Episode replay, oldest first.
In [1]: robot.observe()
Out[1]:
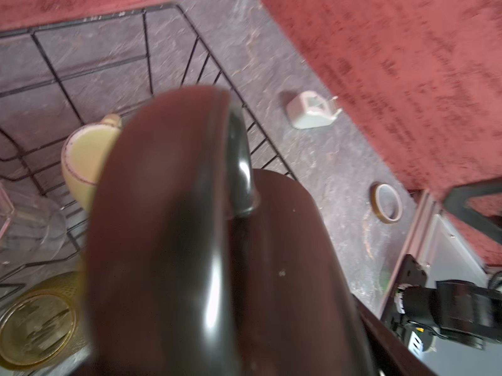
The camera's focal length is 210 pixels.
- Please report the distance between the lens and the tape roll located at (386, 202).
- 51.9 centimeters
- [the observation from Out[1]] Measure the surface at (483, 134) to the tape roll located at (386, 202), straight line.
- 23.0 centimeters
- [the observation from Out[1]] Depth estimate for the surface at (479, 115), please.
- 44.6 centimeters
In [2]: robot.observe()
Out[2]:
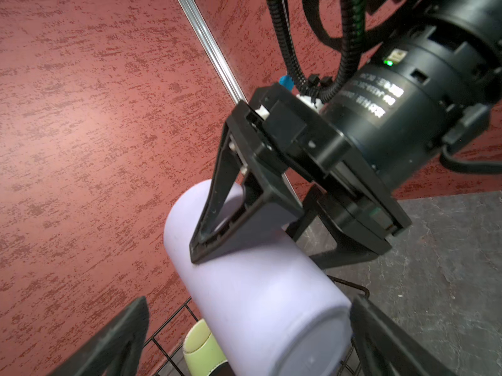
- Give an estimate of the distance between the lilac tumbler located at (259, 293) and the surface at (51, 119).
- 60.9 centimeters
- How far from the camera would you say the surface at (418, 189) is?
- 57.0 centimeters
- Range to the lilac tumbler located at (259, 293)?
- 9.9 centimeters
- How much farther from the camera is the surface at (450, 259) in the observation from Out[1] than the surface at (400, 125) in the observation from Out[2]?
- 47.7 centimeters
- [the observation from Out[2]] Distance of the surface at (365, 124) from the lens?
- 9.3 centimeters
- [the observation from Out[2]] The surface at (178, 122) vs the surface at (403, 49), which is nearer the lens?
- the surface at (403, 49)
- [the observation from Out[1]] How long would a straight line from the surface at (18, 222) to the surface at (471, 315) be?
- 56.1 centimeters
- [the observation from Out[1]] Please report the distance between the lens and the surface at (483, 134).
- 45.9 centimeters
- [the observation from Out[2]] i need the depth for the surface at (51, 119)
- 46.4 centimeters
